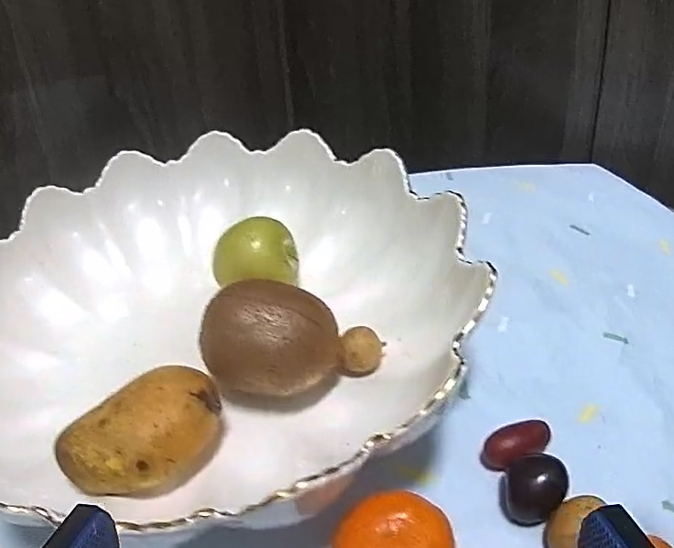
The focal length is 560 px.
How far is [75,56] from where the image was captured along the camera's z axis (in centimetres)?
45.6

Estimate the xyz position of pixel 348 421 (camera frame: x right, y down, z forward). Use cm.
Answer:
(0.5, 6.5, 24.3)

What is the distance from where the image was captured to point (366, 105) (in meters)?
0.640

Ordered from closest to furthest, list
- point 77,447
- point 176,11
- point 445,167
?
point 77,447 → point 176,11 → point 445,167

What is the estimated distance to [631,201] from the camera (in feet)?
1.321

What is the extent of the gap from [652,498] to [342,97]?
1.846 feet

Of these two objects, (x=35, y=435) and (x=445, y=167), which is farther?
(x=445, y=167)

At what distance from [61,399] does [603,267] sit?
334mm

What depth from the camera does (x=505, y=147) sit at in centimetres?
55.5

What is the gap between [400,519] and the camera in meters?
0.178

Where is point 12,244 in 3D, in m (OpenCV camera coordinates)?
(-0.195, -0.023, 0.300)

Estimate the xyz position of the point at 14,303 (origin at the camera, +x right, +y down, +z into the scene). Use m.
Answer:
(-0.186, 0.012, 0.287)

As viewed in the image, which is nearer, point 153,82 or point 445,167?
point 153,82

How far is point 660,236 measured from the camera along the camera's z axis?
363mm

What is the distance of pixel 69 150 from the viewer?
1.593 ft

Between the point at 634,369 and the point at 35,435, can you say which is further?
the point at 634,369

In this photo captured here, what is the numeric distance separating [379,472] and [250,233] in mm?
141

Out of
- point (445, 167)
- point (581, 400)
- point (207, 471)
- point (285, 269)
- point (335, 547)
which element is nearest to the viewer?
point (335, 547)

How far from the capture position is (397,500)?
18.6 cm

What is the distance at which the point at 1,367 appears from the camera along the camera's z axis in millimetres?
258

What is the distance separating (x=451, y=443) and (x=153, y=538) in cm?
14.2

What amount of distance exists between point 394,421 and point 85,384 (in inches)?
6.50

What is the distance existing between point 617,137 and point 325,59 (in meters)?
0.345
